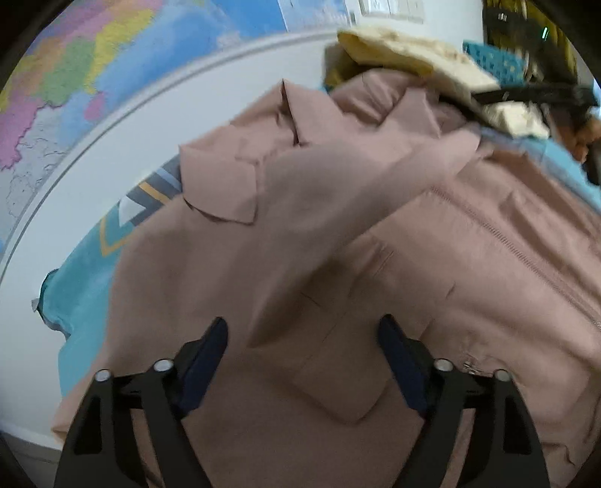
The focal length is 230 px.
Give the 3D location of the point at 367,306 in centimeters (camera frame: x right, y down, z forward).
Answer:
(4.2, 2.9, 13.6)

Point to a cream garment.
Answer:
(413,55)

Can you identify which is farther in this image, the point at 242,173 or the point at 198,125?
the point at 198,125

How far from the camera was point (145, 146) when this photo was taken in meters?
0.221

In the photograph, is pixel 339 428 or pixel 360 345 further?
pixel 360 345

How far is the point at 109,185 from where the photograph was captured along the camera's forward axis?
21.7 cm

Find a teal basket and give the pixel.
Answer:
(503, 63)

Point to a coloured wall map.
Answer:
(113, 55)

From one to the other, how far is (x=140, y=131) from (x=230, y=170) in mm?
145

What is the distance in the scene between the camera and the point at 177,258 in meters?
0.175

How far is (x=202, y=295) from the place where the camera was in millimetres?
159

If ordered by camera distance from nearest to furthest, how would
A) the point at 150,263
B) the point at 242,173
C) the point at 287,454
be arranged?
the point at 287,454 → the point at 150,263 → the point at 242,173

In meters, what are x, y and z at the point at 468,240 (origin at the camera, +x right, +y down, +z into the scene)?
(0.134, -0.014, 0.149)

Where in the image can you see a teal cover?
(86,270)

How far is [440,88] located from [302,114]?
194 mm

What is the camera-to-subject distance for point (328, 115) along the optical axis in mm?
242

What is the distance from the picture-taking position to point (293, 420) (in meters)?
0.106

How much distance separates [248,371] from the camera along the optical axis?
127 mm

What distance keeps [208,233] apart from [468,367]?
0.718 feet

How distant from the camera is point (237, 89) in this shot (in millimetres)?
244

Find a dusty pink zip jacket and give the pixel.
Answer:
(337,232)

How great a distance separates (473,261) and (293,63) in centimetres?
34.1
